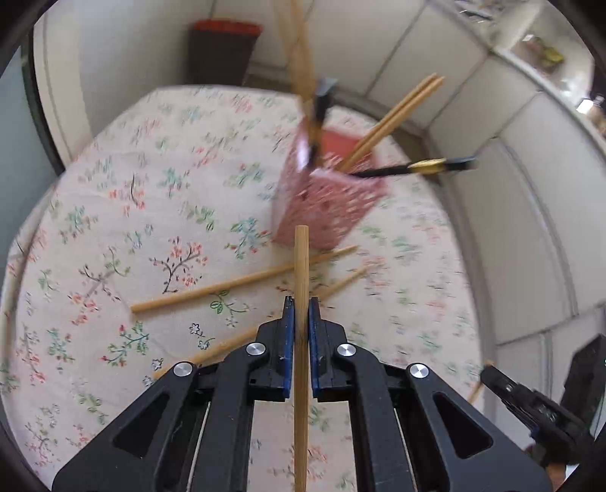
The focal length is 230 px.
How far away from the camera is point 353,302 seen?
0.764 feet

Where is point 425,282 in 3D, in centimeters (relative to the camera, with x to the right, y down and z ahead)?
(16.5, 4.7, 28.2)

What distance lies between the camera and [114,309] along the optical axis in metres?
0.149

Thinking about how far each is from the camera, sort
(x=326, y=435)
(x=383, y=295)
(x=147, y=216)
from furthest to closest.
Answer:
(x=383, y=295) > (x=147, y=216) > (x=326, y=435)

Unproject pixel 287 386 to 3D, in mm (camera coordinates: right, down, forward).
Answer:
(-5, 44, 65)

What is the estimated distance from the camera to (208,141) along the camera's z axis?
10.33 inches

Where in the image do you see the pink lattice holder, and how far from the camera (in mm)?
[326,204], 183 mm

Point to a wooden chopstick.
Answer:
(301, 273)

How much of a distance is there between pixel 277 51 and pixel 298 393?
114.3 centimetres

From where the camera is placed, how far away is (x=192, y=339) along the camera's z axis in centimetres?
16.7

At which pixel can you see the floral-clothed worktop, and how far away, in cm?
[114, 227], 17.7 cm

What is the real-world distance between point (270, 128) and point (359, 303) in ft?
0.867

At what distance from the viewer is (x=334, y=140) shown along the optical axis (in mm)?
200

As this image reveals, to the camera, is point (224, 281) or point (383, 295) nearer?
point (224, 281)

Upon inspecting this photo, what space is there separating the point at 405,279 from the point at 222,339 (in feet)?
0.728

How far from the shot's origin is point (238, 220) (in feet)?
0.757

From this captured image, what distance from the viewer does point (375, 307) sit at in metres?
0.239

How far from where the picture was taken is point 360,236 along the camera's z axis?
27.6 cm

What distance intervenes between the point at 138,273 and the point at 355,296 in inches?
8.46

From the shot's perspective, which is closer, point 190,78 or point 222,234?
point 222,234
